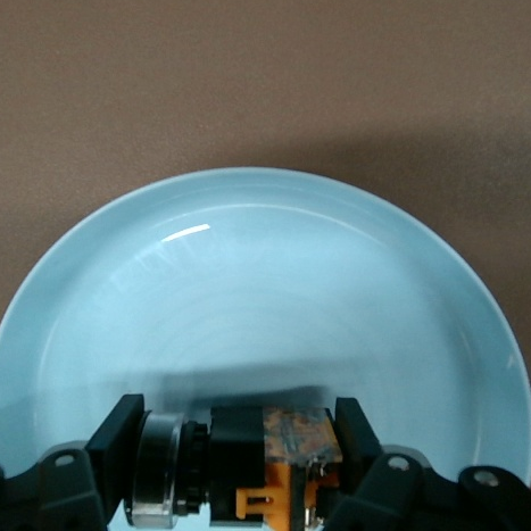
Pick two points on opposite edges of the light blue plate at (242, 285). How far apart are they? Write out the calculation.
True size ≈ 16.5 cm
Edges: (4, 318), (508, 327)
Size in pixels = √((508 − 4)² + (327 − 318)²) = 504 px
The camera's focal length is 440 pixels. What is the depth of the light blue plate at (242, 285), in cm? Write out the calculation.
Depth = focal length × true size / size in pixels = 440 × 16.5 / 504 = 14.4 cm
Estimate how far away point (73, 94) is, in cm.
15.3
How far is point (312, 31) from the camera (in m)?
0.14
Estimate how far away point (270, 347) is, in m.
0.16
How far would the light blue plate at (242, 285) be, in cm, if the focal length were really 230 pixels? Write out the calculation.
Depth = focal length × true size / size in pixels = 230 × 16.5 / 504 = 7.5 cm
